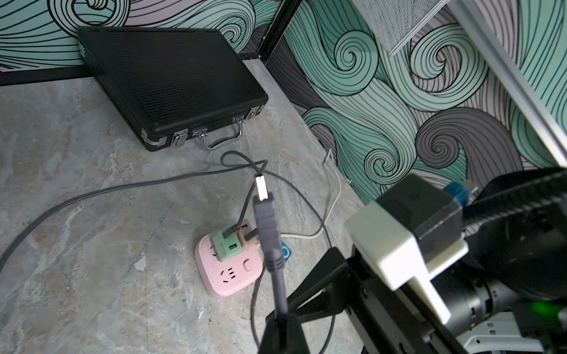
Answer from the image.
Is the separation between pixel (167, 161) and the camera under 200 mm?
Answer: No.
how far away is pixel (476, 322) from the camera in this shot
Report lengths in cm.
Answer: Roughly 16.4 cm from the viewpoint.
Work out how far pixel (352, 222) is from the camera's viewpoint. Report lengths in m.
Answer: Somewhere near 0.125 m.
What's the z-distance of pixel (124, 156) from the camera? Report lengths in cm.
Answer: Somewhere near 39.0 cm.
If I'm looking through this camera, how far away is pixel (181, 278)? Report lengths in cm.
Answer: 35.3 cm from the camera.
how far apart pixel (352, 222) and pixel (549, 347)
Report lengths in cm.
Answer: Estimated: 20.5 cm.
